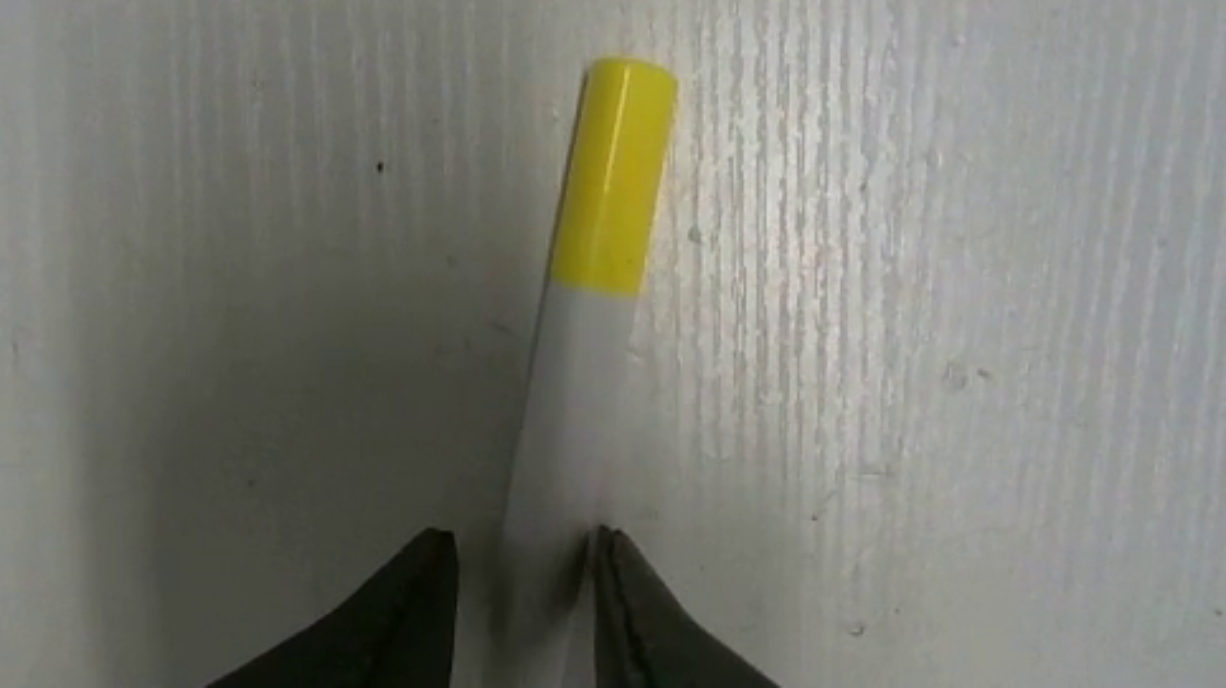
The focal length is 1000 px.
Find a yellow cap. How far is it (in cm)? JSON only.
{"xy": [628, 105], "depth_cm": 13.7}
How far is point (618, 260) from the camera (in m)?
0.142
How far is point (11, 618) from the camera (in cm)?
15.4
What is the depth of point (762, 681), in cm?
9.1
